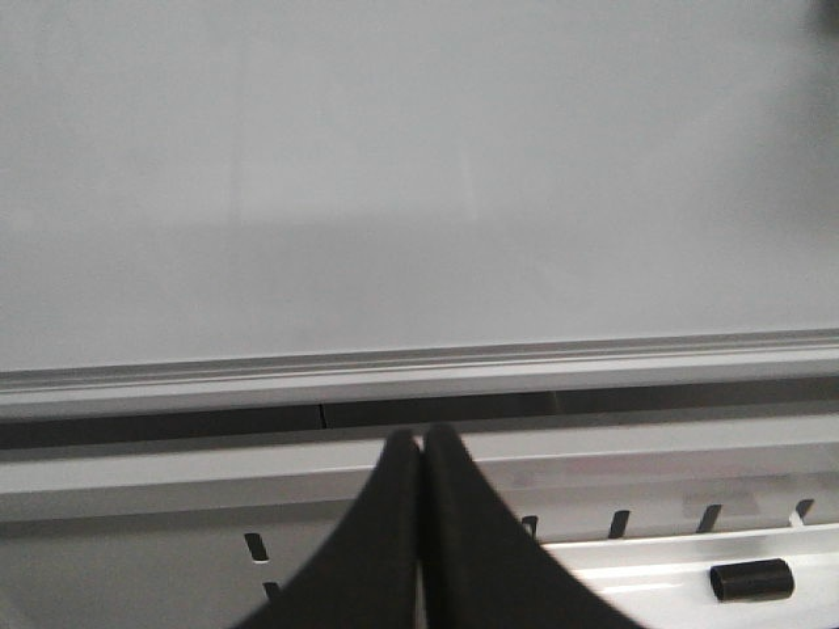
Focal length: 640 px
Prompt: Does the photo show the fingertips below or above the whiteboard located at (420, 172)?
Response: Below.

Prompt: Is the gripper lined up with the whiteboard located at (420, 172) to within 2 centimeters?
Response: No.

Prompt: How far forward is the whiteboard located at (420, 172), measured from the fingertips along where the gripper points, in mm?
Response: 141 millimeters.

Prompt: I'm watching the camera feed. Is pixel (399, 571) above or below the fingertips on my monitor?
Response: Below.

